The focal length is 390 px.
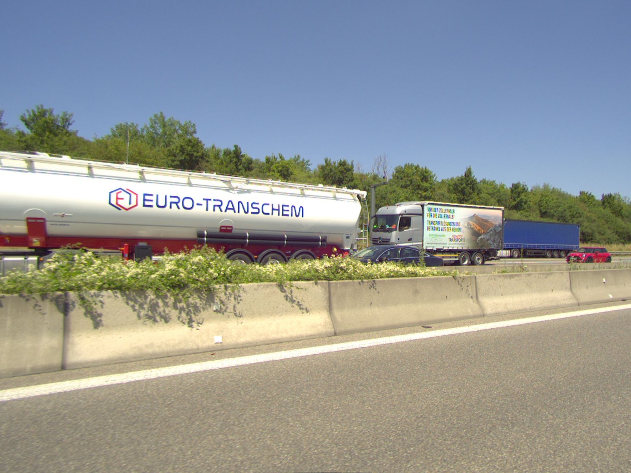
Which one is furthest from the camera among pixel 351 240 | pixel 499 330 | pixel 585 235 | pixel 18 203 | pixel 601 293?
pixel 585 235

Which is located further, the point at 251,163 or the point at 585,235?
the point at 585,235

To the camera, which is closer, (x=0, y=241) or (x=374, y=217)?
(x=0, y=241)

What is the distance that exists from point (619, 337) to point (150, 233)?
12671mm

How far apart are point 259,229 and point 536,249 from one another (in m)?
39.4

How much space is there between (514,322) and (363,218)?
1001 centimetres

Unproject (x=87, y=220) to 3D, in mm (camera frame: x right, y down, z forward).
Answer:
(-6963, -466, 12146)

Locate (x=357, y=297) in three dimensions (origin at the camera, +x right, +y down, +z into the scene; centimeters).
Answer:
(71, 99, 650)

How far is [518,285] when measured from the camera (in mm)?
8610

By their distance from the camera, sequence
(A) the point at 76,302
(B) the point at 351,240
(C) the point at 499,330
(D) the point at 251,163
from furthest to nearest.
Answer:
(D) the point at 251,163 → (B) the point at 351,240 → (C) the point at 499,330 → (A) the point at 76,302

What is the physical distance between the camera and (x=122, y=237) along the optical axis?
42.1 ft

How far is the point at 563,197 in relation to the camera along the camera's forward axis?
236ft

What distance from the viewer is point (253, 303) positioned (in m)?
5.65

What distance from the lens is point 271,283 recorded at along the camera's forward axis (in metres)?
5.79

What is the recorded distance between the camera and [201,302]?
5287mm

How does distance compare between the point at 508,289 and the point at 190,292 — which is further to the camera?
the point at 508,289

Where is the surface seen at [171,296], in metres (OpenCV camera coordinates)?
(-1.85, 0.74, 5.07)

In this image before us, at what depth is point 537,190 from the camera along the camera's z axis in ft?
226

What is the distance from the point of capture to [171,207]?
513 inches

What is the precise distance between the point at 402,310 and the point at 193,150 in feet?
122

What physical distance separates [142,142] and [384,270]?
1567 inches

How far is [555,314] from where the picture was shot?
7.70m

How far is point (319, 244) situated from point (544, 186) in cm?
7827
